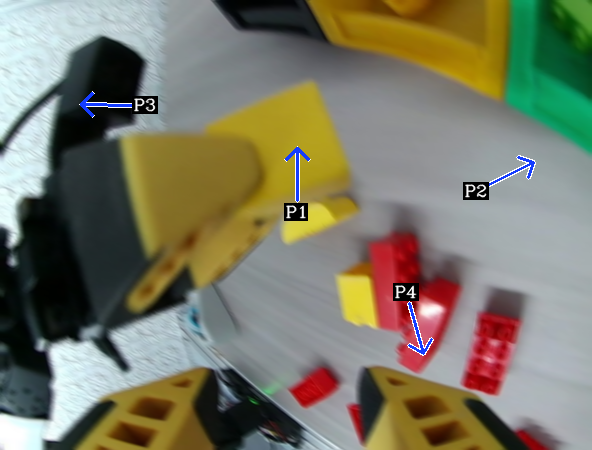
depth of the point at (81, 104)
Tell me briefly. The camera is 11.0cm from the point at (81, 104).
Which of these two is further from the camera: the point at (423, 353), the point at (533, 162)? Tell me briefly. The point at (423, 353), it's more distant.
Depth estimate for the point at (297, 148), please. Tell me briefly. Approximately 8.9cm.
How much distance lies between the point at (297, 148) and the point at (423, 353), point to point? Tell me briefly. Estimated: 17.0cm.
